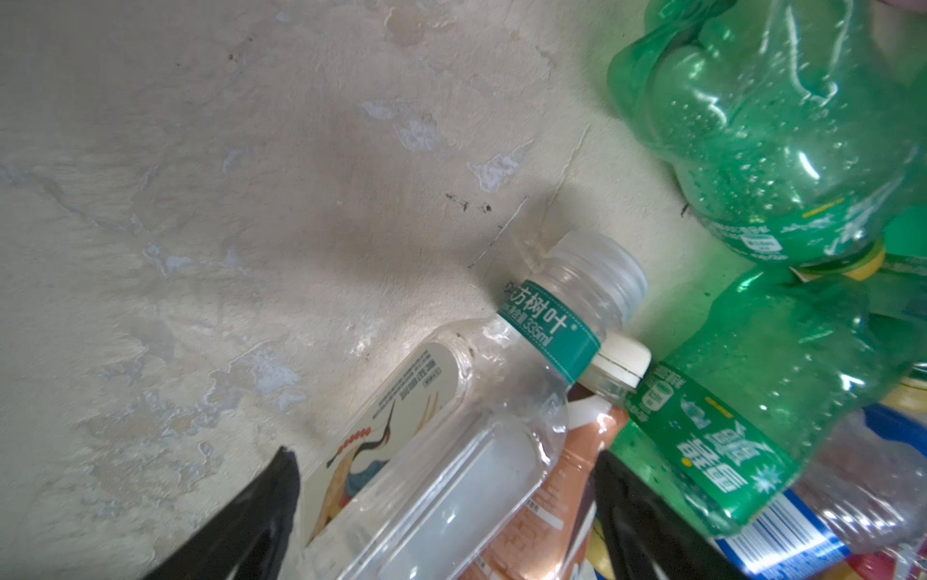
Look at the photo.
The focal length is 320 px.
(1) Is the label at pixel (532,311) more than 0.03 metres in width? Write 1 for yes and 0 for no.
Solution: 0
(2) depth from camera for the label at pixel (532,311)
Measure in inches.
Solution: Depth: 4.9 inches.
